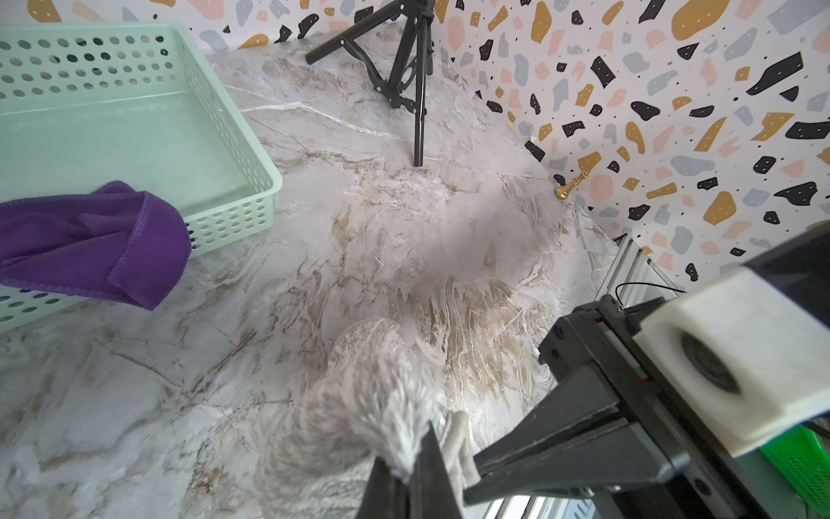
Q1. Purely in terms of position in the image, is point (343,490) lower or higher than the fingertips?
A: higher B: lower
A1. B

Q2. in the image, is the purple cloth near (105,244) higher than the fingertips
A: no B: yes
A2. B

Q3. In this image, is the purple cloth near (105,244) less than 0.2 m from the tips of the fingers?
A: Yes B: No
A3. B

